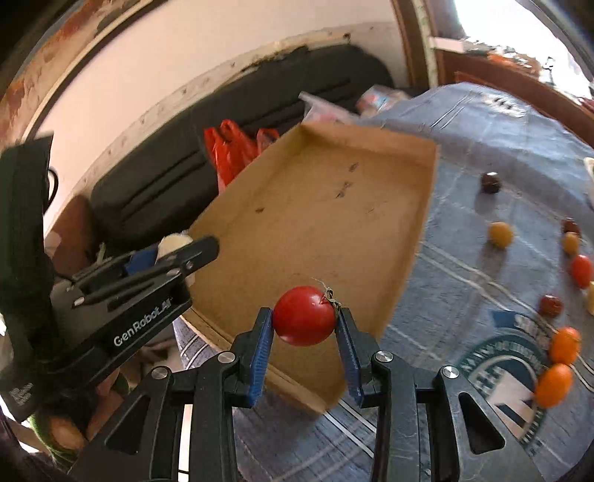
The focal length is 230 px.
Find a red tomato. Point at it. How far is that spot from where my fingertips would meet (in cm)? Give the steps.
Where the fingertips would meet: at (304, 318), depth ≈ 12.9 cm
Red tomato: at (304, 318), depth ≈ 10.5 cm
Ahead = object depth - fingertip depth = 10.5 - 12.9 = -2.4 cm
Right of the fingertips ≈ 0.0 cm
Down from the fingertips ≈ -0.7 cm
Total distance = √(ahead² + right² + down²) = √((-2.4)² + 0.0² + (-0.7)²) = 2.5 cm
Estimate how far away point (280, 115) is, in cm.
90.9
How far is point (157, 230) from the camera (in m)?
1.044
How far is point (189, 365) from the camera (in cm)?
18.7
